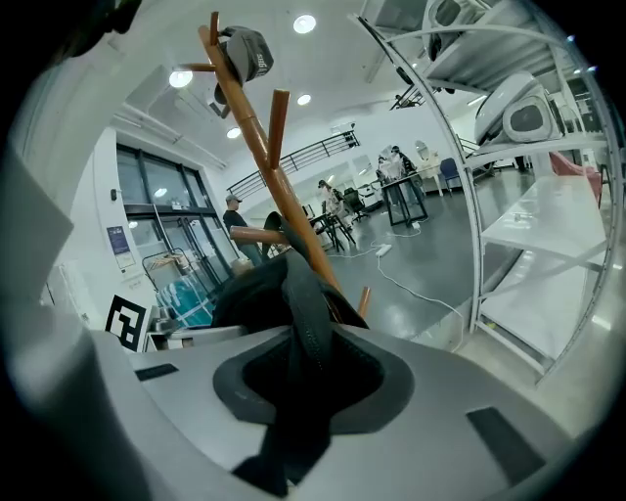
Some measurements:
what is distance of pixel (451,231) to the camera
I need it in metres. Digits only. 1.34
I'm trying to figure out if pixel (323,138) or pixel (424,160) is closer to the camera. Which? pixel (424,160)
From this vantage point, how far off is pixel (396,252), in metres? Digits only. 1.59
